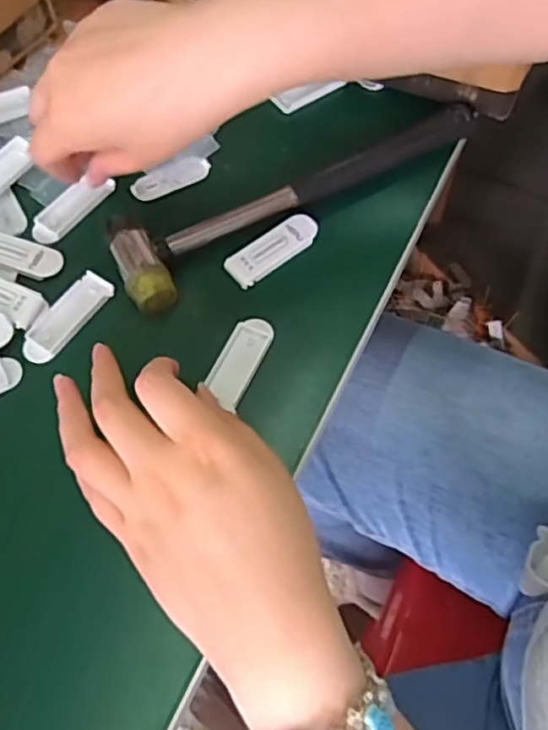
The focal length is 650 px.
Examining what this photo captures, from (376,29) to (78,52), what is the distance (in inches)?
5.21

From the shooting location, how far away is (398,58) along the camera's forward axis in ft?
0.928

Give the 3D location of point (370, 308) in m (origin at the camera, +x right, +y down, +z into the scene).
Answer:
(0.062, -0.037, 0.417)

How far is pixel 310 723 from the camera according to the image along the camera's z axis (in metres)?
0.250

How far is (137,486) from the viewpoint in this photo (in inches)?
10.93

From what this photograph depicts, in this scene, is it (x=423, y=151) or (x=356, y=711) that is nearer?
(x=356, y=711)

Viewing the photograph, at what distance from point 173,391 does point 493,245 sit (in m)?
1.249

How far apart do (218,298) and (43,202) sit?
0.125 m

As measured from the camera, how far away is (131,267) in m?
0.345

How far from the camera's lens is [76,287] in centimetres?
36.1

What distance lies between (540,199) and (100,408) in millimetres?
1321

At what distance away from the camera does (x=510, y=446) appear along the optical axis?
0.447 meters

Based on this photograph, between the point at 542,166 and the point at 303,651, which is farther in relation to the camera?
the point at 542,166

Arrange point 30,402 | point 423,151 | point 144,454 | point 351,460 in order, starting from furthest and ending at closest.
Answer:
1. point 351,460
2. point 423,151
3. point 30,402
4. point 144,454

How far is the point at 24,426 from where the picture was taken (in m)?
0.331

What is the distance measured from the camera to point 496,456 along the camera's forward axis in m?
0.447

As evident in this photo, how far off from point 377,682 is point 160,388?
0.145 metres

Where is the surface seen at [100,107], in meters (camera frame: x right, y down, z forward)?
(-0.076, -0.113, 0.274)

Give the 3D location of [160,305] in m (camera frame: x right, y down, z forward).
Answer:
(-0.061, -0.032, 0.347)

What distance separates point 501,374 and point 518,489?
7.9 centimetres

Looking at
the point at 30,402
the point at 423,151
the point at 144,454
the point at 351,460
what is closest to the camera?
the point at 144,454

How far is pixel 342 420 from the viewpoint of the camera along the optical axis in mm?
444

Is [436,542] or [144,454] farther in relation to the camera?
[436,542]
